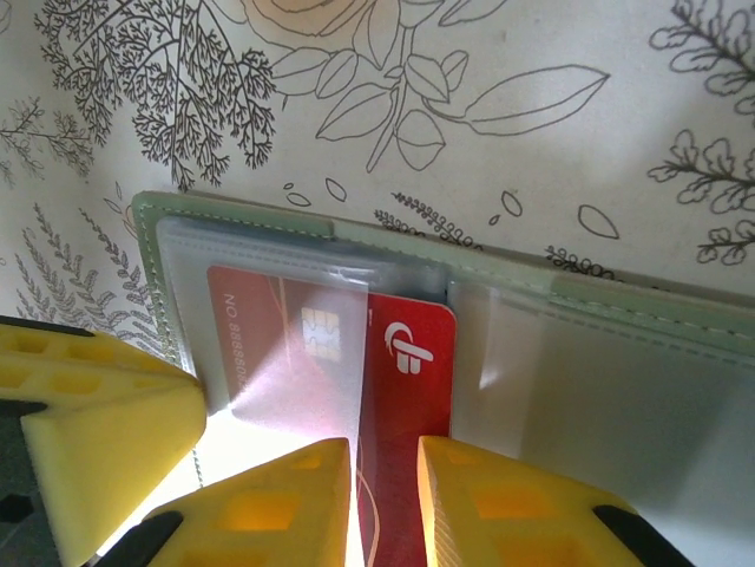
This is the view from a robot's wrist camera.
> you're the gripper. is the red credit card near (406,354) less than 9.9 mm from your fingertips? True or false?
false
